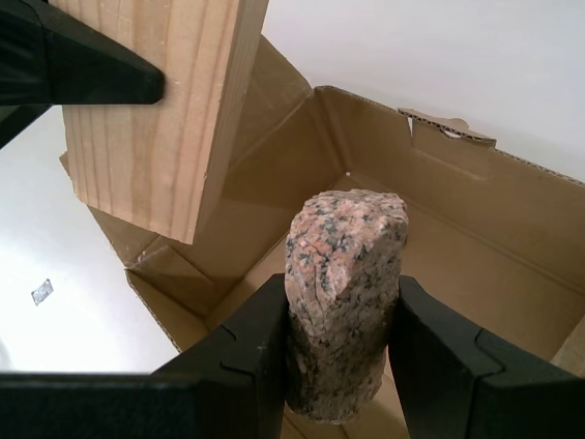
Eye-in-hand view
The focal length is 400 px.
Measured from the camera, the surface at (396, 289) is 9.1 centimeters away.
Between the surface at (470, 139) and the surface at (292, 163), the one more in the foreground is the surface at (470, 139).
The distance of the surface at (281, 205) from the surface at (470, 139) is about 16.4 centimeters.
